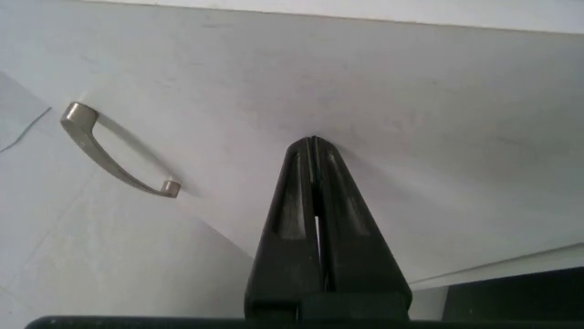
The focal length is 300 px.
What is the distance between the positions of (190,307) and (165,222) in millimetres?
265

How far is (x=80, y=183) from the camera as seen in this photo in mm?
1034

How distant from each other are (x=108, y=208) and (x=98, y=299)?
0.900ft

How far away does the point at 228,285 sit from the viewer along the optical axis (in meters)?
0.836

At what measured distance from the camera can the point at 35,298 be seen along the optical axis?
0.901 metres

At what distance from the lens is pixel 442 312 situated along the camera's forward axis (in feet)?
2.780

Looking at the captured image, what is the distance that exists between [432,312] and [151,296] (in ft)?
2.674

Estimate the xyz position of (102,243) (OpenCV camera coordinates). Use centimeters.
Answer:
(-58.8, 25.8, 93.2)

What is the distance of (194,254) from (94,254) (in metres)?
0.332

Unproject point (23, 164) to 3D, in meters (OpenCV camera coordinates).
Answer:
(-1.001, 0.009, 1.114)

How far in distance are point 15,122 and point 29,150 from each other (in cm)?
18.7

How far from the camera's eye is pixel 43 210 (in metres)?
1.009

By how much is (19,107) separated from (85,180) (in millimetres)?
555

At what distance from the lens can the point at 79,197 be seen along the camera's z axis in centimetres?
100.9

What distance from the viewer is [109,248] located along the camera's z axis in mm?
924

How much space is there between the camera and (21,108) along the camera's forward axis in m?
1.247

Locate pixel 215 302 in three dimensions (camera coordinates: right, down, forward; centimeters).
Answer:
(-20.4, 39.3, 82.4)

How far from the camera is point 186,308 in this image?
83.2 cm
